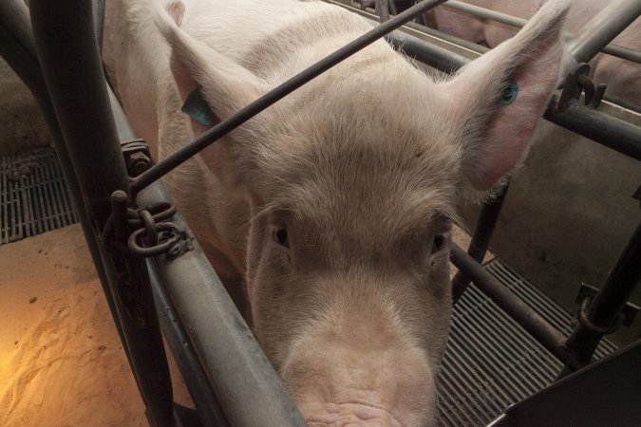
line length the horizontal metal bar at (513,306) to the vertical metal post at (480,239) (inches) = 7.0
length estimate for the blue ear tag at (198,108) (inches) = 1.7
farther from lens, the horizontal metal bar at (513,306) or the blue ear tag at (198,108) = horizontal metal bar
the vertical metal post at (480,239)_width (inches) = 1.3
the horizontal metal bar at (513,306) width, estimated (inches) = 1.2
